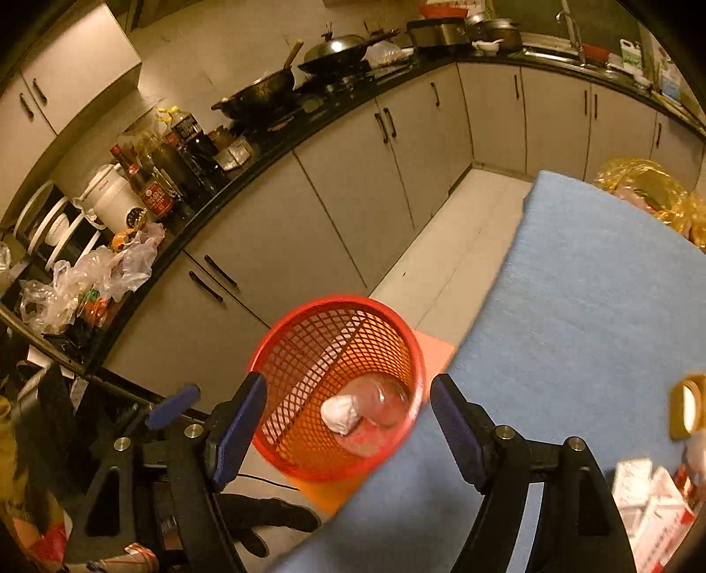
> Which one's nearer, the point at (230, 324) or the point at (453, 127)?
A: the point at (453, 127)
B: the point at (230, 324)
B
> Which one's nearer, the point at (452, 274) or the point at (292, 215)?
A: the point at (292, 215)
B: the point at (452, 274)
A
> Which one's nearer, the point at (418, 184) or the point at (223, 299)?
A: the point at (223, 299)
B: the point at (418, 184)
A
